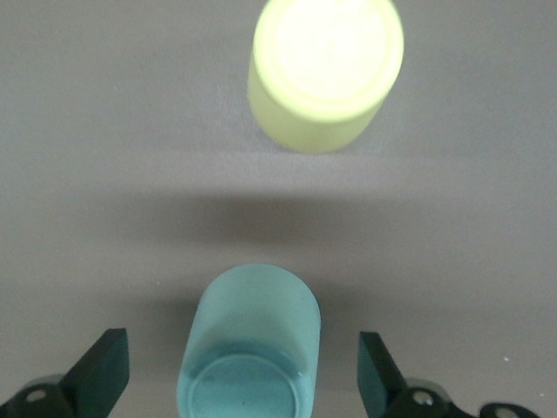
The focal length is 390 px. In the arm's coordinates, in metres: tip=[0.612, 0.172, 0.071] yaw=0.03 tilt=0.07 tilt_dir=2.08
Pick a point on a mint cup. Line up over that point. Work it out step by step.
Mint cup: at (246, 382)
Going straight down, the gripper lands at: (247, 341)
Offset right in the image: about 0.001 m
Offset up in the image: about -0.008 m
Image right, in the arm's axes = (cos(yaw), sin(yaw)) = (cos(0.03), sin(0.03)) = (1.000, 0.030)
Image up, in the arm's axes = (-sin(yaw), cos(yaw)) = (-0.030, 1.000)
Move = offset right * image right + offset up * image up = 0.001 * (1.000, 0.030) + (-0.008) * (-0.030, 1.000) = (0.001, -0.008) m
Target = tip + move = (0.612, 0.172) + (0.001, -0.008) = (0.613, 0.164) m
Distance to move = sqrt(0.001^2 + (-0.008)^2) = 0.008 m
Lined up to begin with (within 0.02 m)? 0.008 < 0.02, so yes
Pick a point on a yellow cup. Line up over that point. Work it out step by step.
Yellow cup: at (327, 46)
Going straight down, the gripper lands at: (247, 341)
Offset right in the image: about 0.032 m
Offset up in the image: about 0.116 m
Image right, in the arm's axes = (cos(yaw), sin(yaw)) = (cos(0.03), sin(0.03)) = (1.000, 0.030)
Image up, in the arm's axes = (-sin(yaw), cos(yaw)) = (-0.030, 1.000)
Move = offset right * image right + offset up * image up = 0.032 * (1.000, 0.030) + 0.116 * (-0.030, 1.000) = (0.029, 0.117) m
Target = tip + move = (0.612, 0.172) + (0.029, 0.117) = (0.641, 0.289) m
Distance to move = sqrt(0.029^2 + 0.117^2) = 0.121 m
Lined up to begin with (within 0.02 m)? 0.121 >= 0.02, so no
